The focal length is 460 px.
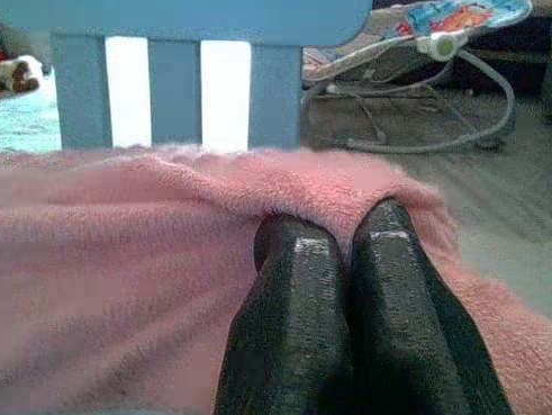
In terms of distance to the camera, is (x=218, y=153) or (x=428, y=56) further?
(x=428, y=56)

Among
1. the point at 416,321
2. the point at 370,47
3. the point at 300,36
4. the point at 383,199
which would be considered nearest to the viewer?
the point at 416,321

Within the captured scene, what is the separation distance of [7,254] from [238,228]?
0.057 m

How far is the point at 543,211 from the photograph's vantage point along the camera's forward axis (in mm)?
981

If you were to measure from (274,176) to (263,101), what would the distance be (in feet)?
1.062

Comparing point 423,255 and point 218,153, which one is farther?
point 218,153

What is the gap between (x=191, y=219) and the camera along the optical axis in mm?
103

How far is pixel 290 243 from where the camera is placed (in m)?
0.074

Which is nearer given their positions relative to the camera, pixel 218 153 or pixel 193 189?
pixel 193 189

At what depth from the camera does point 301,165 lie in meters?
0.097

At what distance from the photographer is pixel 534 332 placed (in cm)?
8.6

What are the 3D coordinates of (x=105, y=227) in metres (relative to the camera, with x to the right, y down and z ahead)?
(-0.039, 0.005, 0.107)

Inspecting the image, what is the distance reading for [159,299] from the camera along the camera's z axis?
105 mm

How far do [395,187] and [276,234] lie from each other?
0.028m

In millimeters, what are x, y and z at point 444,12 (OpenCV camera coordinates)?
(524, -604, 1359)

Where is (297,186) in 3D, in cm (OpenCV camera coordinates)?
(0.4, -0.4, 8.7)

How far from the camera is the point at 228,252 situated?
0.335 feet

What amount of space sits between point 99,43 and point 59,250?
36.7 centimetres

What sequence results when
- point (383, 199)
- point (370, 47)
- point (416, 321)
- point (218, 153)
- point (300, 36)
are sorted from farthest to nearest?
point (370, 47) > point (300, 36) > point (218, 153) > point (383, 199) > point (416, 321)

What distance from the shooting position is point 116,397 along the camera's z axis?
104mm

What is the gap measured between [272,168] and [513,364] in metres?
0.059

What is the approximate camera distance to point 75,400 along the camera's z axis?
10.4 cm

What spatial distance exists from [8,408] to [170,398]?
1.42 inches
